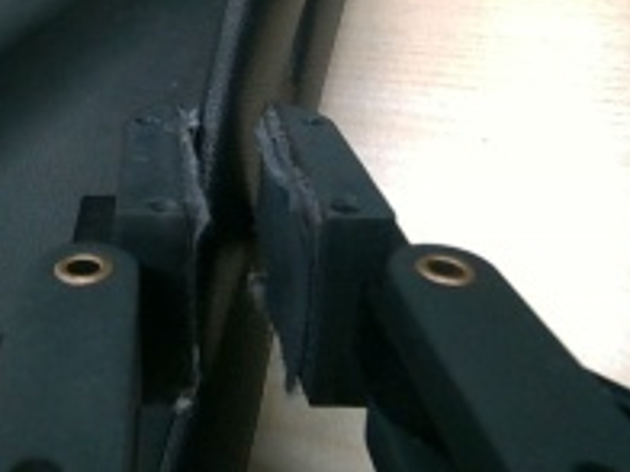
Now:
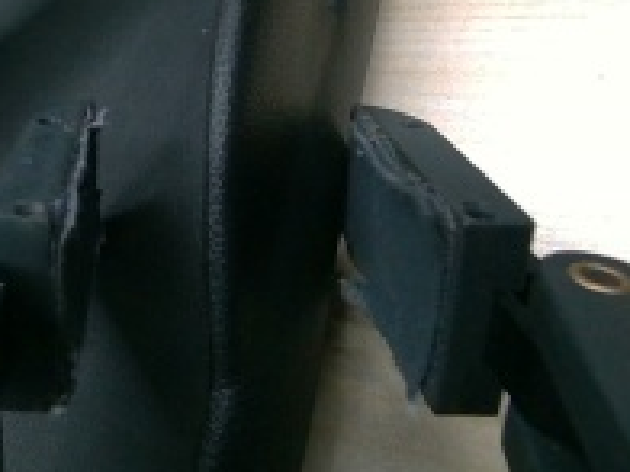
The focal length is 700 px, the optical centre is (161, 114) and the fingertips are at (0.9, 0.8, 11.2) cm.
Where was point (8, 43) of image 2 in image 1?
out of view
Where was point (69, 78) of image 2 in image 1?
[44, 110]
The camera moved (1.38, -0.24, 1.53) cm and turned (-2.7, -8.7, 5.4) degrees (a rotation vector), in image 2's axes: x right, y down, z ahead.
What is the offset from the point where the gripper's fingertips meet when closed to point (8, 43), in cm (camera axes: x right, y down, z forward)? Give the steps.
Match in image 1: out of view, so can't triangulate
Depth by eye ≈ 16.6 cm
Right of the camera = (x − centre x) × depth / focal length = (8 − 161) × 16.6 / 700 = -3.6 cm
Down from the camera = (y − centre y) × depth / focal length = (43 − 114) × 16.6 / 700 = -1.7 cm
From the fingertips = (right, down, depth) − fingertips = (-3.6, -1.7, 16.6) − (0.9, 0.8, 11.2) = (-4.5, -2.5, 5.4) cm
Between the fingers? no
